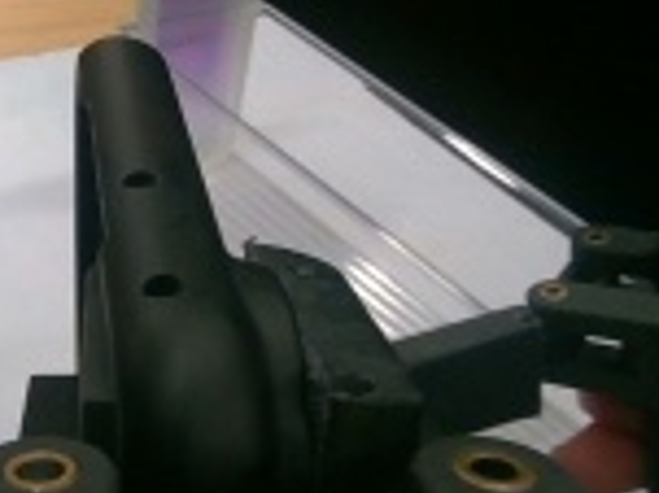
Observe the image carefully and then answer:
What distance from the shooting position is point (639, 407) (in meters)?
0.203

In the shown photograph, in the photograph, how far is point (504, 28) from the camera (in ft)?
3.450

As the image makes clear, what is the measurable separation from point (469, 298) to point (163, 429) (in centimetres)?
38.0

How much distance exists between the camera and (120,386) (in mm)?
81

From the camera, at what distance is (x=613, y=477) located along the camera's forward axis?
8.20 inches

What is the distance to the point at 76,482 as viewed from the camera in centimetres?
6.9

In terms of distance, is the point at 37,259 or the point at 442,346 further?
the point at 37,259

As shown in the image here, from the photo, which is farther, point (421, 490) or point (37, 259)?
point (37, 259)

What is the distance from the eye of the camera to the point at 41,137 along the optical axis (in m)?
0.427

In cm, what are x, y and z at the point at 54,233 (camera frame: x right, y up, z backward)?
(-11.3, 0.6, -37.9)

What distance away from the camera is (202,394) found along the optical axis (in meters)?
0.078

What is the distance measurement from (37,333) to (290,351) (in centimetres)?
26.5

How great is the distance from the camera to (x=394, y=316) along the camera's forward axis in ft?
1.384

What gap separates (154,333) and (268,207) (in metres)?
0.374

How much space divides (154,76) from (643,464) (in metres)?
0.130

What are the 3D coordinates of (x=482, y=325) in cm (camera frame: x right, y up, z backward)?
(2.9, -1.6, -20.0)

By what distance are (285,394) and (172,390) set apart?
0.011m

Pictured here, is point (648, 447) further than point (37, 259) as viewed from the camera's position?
No

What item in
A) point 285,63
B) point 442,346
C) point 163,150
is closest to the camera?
point 163,150

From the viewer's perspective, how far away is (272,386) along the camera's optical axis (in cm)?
8.3

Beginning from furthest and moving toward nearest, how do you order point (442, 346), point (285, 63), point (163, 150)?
point (285, 63) → point (442, 346) → point (163, 150)

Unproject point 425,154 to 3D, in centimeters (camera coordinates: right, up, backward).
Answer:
(5.1, 5.1, -56.6)

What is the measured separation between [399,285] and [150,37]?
15.2 centimetres
